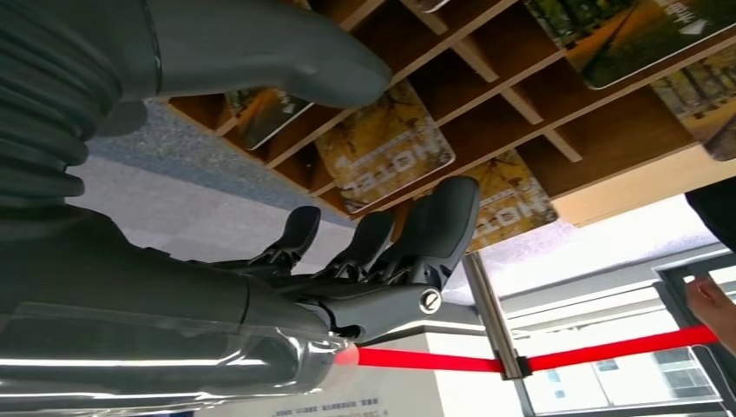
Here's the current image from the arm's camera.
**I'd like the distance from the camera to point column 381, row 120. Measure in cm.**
18.4 centimeters

